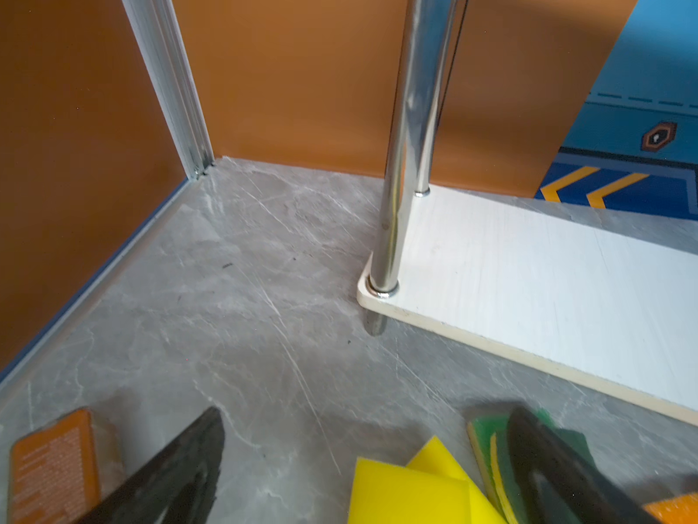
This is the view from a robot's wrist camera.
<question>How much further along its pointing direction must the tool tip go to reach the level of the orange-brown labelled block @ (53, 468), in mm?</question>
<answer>46 mm</answer>
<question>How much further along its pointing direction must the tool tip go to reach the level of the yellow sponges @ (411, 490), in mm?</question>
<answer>38 mm</answer>
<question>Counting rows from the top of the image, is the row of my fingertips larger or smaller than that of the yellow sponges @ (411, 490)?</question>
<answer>smaller</answer>
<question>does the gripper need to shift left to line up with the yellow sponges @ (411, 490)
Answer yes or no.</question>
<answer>no</answer>
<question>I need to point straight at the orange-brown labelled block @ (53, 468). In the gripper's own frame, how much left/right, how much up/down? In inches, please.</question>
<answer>7 in to the left and 4 in down</answer>
